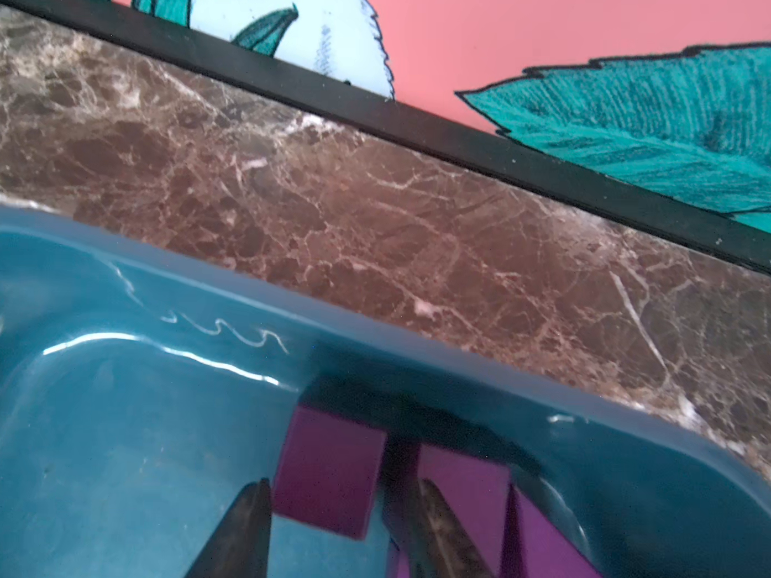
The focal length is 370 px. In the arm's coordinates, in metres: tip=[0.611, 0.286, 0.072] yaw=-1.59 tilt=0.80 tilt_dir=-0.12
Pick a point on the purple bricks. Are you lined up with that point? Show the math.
Purple bricks: pixel (327, 450)
Going straight down, the gripper lands at: (331, 497)
Error right in the image ≈ -0.001 m
Error up in the image ≈ 0.011 m
Image right, in the arm's axes = (cos(yaw), sin(yaw)) = (cos(-1.59), sin(-1.59)) = (-0.019, -1.000)
Image up, in the arm's axes = (-sin(yaw), cos(yaw)) = (1.000, -0.019)
Move = error right × image right + error up × image up = -0.001 × (-0.019, -1.000) + 0.011 × (1.000, -0.019) = (0.011, 0.001) m
Target = tip + move = (0.611, 0.286) + (0.011, 0.001) = (0.622, 0.287) m
Distance to move = √(0.011² + 0.001²) = 0.011 m
Lined up (within 0.02 m)? 0.011 < 0.02, so yes
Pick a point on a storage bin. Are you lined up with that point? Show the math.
Storage bin: pixel (37, 409)
Going straight down, the gripper lands at: (331, 497)
Error right in the image ≈ -0.100 m
Error up in the image ≈ 0.022 m
Image right, in the arm's axes = (cos(yaw), sin(yaw)) = (cos(-1.59), sin(-1.59)) = (-0.019, -1.000)
Image up, in the arm's axes = (-sin(yaw), cos(yaw)) = (1.000, -0.019)
Move = error right × image right + error up × image up = -0.100 × (-0.019, -1.000) + 0.022 × (1.000, -0.019) = (0.024, 0.100) m
Target = tip + move = (0.611, 0.286) + (0.024, 0.100) = (0.635, 0.386) m
Distance to move = √(0.024² + 0.100²) = 0.103 m
Lined up (within 0.02 m)? 0.103 ≥ 0.02, so no
